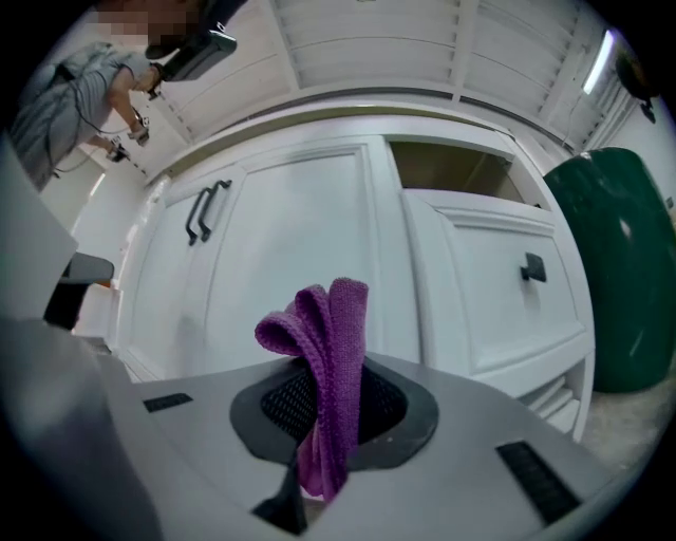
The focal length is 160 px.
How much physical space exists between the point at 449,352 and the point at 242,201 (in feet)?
1.035

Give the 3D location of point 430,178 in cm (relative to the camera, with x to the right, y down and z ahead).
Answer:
(21.1, -21.2, 30.3)

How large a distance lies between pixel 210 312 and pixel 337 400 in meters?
0.184

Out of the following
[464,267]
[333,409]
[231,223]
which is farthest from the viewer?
[231,223]

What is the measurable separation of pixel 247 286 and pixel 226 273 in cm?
4.2

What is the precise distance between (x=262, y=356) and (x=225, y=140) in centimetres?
47.3

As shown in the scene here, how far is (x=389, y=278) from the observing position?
0.144m

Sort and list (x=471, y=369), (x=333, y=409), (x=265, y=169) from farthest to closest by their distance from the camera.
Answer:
(x=265, y=169) → (x=471, y=369) → (x=333, y=409)

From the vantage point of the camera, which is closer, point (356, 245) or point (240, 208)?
point (356, 245)

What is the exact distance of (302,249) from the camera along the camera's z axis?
0.566 ft

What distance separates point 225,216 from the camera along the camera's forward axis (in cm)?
20.9

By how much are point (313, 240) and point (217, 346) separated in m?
0.169

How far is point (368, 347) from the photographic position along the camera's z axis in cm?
12.8

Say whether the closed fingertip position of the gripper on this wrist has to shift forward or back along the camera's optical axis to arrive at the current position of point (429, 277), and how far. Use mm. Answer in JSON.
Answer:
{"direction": "forward", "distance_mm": 21}

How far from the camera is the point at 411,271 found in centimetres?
14.1

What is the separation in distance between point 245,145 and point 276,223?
10.88 inches

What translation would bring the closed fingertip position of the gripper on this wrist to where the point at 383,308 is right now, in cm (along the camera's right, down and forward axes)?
(4.8, -2.1, 2.9)

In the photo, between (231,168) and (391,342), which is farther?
(231,168)

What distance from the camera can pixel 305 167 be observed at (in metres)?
0.219

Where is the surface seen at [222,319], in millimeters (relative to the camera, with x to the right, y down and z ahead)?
(-136, 57, 161)

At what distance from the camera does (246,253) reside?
0.184 meters

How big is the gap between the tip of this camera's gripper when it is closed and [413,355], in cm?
7.5

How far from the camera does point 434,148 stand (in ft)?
0.762

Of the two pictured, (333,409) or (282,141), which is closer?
(333,409)

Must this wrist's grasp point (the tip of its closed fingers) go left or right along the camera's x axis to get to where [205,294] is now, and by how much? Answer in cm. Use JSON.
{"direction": "left", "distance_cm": 16.5}

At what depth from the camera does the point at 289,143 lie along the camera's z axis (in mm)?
244

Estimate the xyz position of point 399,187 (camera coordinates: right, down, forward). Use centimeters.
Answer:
(7.8, -10.4, 17.9)
